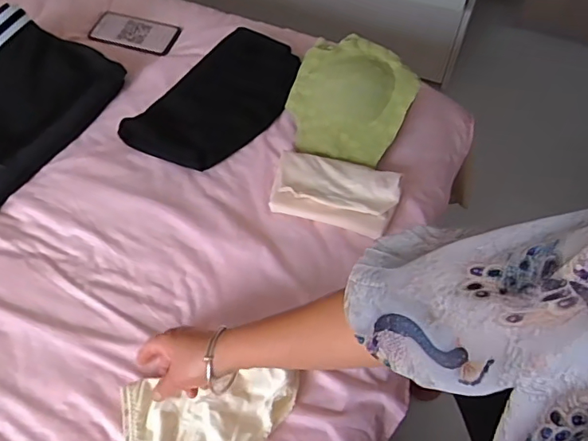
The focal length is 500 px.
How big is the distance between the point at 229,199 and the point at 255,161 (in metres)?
0.082

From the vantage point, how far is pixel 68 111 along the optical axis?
2.641 ft

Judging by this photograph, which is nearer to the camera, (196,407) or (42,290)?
(196,407)

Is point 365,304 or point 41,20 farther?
point 41,20

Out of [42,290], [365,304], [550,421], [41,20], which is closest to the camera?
[550,421]

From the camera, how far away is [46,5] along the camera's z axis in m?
0.982

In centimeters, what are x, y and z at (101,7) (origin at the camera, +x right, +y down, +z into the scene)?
(-37.9, -42.0, 99.3)

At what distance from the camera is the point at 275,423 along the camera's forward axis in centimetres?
56.1

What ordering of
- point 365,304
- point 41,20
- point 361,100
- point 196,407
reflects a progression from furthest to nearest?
point 41,20, point 361,100, point 196,407, point 365,304

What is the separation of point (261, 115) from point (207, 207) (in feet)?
0.612

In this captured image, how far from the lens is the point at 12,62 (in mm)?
764

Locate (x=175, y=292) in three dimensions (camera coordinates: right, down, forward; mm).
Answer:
(-155, 95, 662)

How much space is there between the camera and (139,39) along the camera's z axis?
0.948m

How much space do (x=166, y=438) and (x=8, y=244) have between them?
1.188ft

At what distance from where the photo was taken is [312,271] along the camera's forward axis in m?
0.658

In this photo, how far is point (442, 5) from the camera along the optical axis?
1.302 m

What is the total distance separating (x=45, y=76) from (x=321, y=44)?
0.435 meters

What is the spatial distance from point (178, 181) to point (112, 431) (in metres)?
0.355

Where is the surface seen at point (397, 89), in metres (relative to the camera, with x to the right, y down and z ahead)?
(0.159, -0.200, 0.769)

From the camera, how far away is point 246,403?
56.9 centimetres

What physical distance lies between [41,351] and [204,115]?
41.2 centimetres

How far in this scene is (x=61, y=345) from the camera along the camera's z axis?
0.611m

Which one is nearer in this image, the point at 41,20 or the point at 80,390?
the point at 80,390
